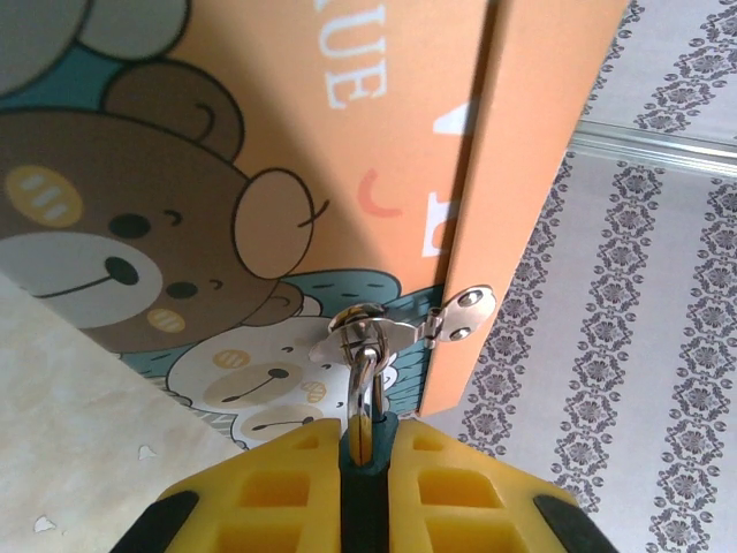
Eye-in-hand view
Q: Report the depth value at the surface at 711,351. (in mm) Digits only.
A: 637
Q: At what distance from the camera does the surface at 106,188 appear (mm)? Digits only.
A: 56
Q: How far does the camera sit from the surface at 427,188 (mm)? Digits only.
A: 62
Q: Kindly provide the distance between the surface at 68,520 and the surface at 427,188. (in mm) Digits only.
A: 200
Q: How far is it from the surface at 536,234 over to the surface at 471,418 (mm)? Digits only.
A: 304
